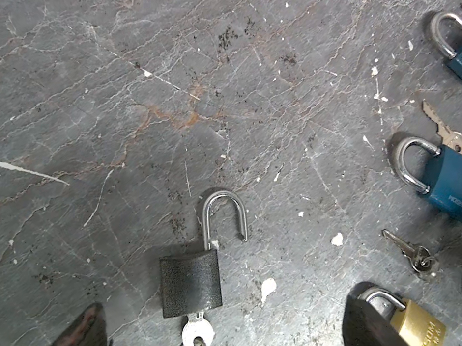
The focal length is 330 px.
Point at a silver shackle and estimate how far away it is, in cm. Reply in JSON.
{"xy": [408, 142], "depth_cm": 21.6}
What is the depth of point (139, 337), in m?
0.177
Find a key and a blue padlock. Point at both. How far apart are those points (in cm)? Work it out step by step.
Key: at (453, 140), depth ≈ 23.1 cm
Blue padlock: at (453, 185), depth ≈ 20.9 cm
Gap across the image ≈ 3.1 cm
Depth gap = 23.1 − 20.9 = 2.2 cm
Distance = √(gap across the image² + depth gap²) = √(3.1² + 2.2²) = 3.8 cm
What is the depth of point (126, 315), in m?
0.178
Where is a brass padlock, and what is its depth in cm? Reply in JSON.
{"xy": [421, 330], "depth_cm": 19.1}
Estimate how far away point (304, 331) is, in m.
0.190
